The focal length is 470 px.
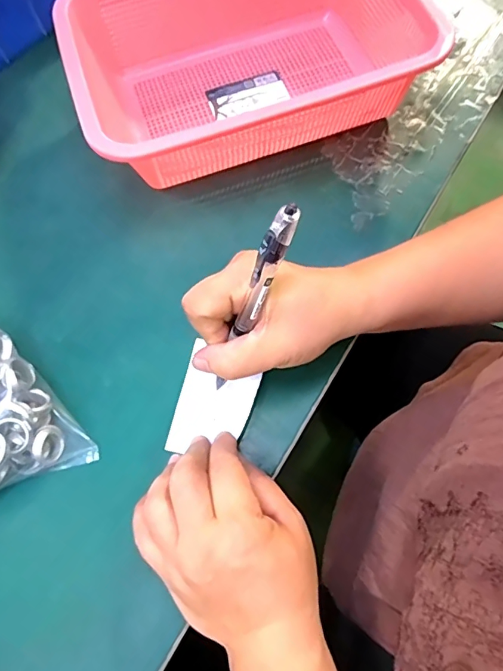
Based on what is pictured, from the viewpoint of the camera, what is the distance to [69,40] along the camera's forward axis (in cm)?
33.7

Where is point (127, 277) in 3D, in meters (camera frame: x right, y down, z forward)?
(-0.092, -0.043, 0.347)

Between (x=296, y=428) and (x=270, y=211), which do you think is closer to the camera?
(x=296, y=428)

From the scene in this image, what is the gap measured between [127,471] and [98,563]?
0.054m

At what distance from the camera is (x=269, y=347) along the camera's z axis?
261 mm

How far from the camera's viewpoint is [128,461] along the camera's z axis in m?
0.302

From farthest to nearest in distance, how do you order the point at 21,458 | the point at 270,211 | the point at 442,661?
the point at 270,211
the point at 21,458
the point at 442,661

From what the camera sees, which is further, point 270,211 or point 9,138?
point 9,138

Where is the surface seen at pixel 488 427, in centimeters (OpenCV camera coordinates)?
(10.7, 4.1, 21.0)

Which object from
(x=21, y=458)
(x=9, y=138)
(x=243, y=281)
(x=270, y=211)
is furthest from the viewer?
(x=9, y=138)

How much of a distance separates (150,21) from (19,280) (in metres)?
0.251

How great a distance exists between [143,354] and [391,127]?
0.888 ft

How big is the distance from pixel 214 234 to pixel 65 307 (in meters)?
0.122

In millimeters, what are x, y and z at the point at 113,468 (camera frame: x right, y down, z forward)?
(-89, 85, 301)

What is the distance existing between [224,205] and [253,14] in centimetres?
20.8

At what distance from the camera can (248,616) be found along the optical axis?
234 millimetres

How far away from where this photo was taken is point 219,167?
1.213 ft

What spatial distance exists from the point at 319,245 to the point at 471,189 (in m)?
0.910

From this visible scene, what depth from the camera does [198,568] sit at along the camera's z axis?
23.5 centimetres

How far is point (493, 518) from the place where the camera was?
188 mm

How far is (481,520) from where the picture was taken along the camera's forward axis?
192mm

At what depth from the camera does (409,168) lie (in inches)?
14.51
